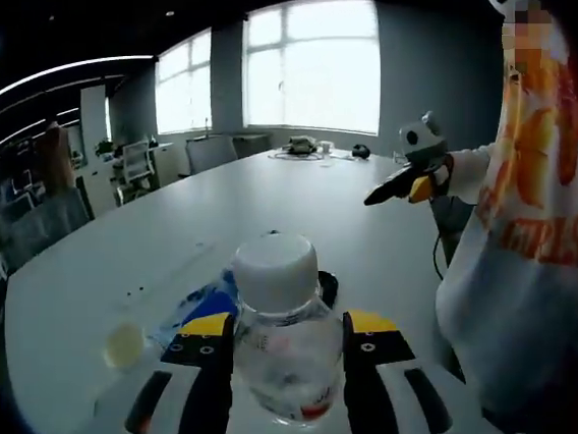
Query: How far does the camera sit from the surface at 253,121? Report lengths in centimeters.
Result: 266.0
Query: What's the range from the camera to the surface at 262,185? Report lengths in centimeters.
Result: 92.4
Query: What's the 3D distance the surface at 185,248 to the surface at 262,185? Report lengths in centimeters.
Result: 49.8
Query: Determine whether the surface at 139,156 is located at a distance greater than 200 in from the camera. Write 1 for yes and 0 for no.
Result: 0
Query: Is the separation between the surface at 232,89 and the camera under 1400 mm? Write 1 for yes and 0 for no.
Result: 0
